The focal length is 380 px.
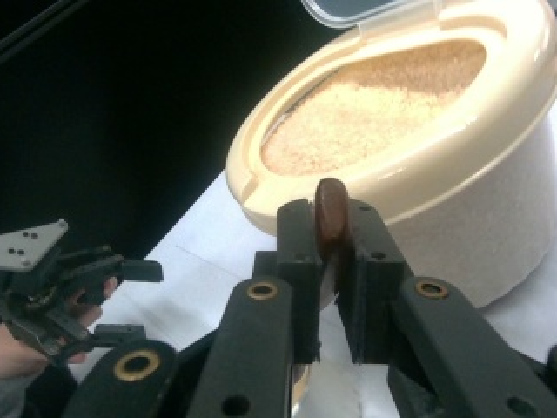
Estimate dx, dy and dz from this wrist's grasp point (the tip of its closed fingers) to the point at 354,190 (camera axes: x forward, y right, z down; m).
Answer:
(0.050, 0.020, -0.014)

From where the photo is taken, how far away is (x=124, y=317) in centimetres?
49.4

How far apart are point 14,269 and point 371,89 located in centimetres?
31.5

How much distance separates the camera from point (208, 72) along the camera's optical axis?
1.324 m

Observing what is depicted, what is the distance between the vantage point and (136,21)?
3.788ft

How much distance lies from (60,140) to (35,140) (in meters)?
0.058

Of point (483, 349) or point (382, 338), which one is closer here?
point (483, 349)

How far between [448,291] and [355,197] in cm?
9.4

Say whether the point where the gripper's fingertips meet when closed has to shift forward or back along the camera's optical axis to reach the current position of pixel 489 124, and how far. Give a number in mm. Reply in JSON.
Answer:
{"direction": "forward", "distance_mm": 37}

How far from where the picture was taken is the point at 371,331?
0.262 feet

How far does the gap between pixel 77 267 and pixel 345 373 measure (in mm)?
277

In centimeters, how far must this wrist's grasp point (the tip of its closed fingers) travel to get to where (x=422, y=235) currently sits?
9.1

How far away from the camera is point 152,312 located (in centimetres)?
46.9

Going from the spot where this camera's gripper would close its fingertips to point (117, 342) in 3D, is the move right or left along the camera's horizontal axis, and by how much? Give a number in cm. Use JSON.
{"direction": "left", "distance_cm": 14.8}

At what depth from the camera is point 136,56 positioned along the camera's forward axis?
1.168 meters

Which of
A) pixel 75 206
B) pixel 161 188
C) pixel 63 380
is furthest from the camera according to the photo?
pixel 161 188

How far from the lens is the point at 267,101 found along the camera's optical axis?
11.63 inches

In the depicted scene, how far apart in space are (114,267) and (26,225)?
0.847 metres

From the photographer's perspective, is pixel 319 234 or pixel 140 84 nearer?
pixel 319 234

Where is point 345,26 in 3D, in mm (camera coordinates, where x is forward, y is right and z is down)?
(276, 50, -134)

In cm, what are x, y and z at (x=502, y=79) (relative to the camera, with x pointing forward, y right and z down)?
(15.5, 9.4, -5.5)

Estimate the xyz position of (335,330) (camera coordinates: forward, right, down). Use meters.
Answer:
(0.302, 0.045, 0.097)

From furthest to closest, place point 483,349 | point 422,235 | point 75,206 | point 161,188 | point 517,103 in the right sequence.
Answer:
point 161,188 > point 75,206 > point 422,235 > point 517,103 > point 483,349

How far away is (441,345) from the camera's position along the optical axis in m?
0.056

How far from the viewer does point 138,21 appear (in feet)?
3.795

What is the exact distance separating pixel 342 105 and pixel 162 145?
109.6cm

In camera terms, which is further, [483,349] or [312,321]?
[312,321]
